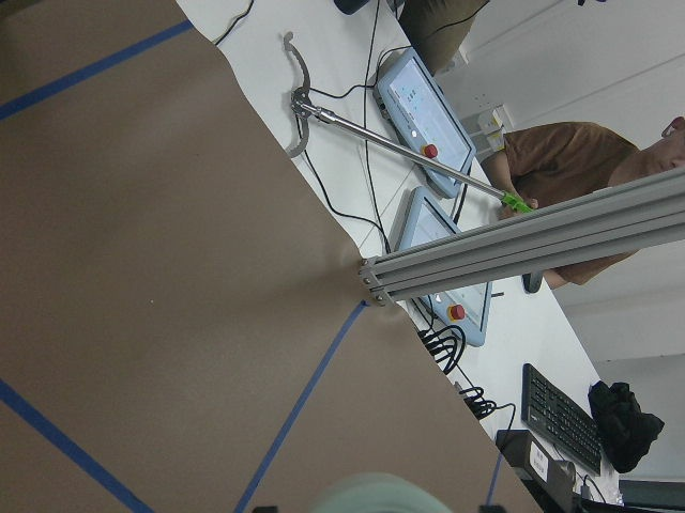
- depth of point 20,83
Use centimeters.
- About 42.4 cm
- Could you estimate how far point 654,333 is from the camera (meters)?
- About 2.215 m
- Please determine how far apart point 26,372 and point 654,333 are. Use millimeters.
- About 2472 mm
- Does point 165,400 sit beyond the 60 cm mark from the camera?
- No
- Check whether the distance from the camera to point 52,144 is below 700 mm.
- Yes
